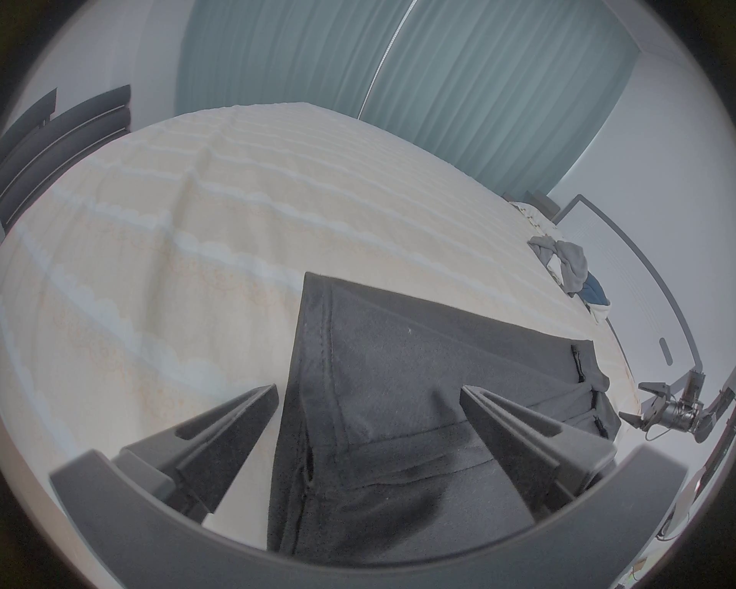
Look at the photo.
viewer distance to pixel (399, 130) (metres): 1.124
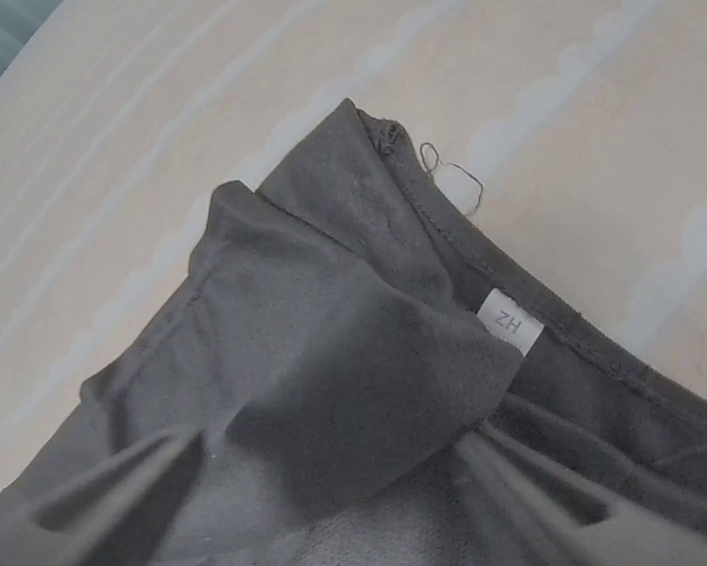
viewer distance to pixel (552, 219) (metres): 0.112
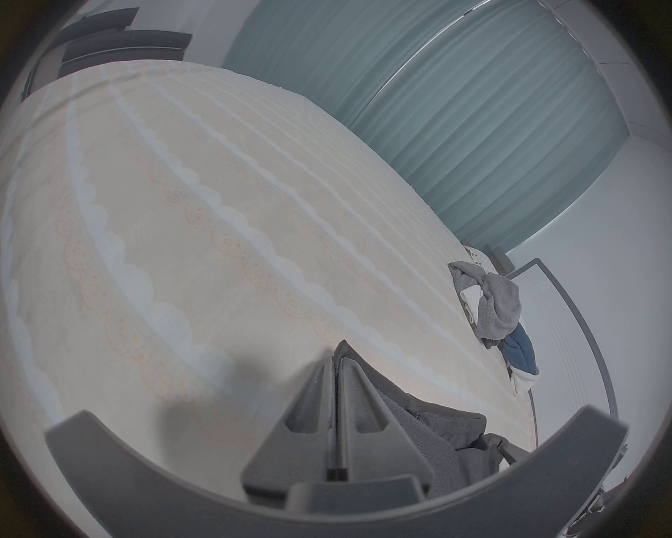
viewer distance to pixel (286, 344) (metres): 0.098
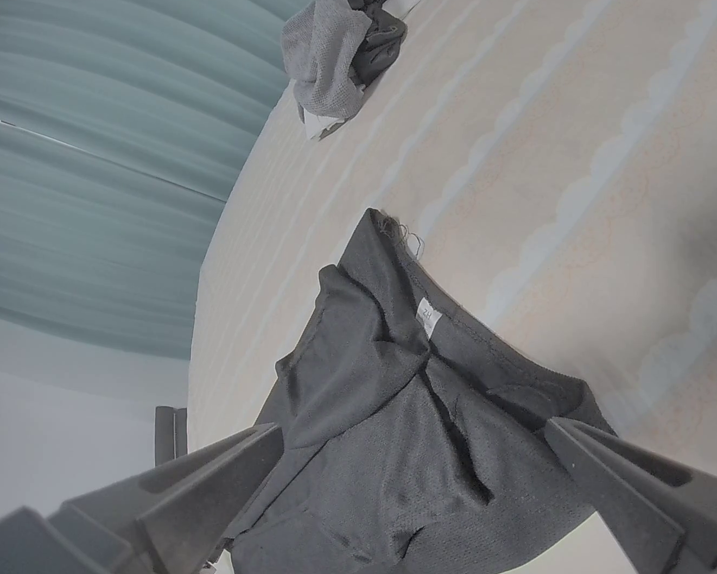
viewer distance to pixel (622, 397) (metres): 0.073
